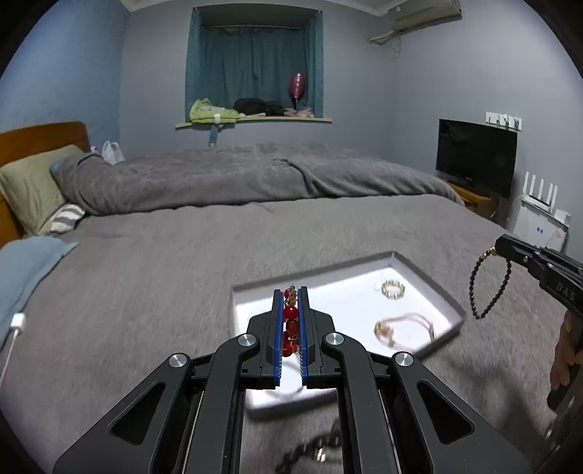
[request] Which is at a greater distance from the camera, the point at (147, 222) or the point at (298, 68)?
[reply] the point at (298, 68)
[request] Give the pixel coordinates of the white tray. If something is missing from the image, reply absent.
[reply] (354, 298)
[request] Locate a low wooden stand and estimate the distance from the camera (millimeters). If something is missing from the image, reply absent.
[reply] (470, 198), 1099 mm
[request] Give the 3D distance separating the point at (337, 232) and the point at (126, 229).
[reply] 628 mm
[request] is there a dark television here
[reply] yes
